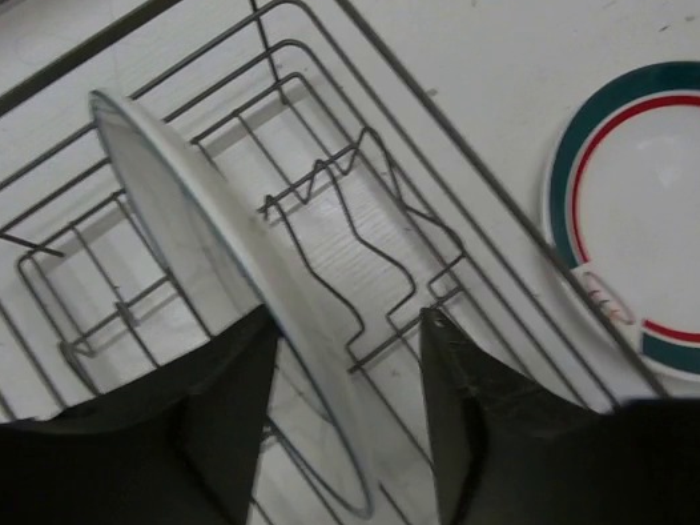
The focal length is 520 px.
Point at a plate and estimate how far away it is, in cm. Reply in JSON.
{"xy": [672, 215], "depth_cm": 33.4}
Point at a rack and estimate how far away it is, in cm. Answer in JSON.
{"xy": [365, 189], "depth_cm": 34.2}
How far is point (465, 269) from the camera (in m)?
0.335
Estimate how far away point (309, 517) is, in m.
0.311
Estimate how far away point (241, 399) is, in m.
0.108
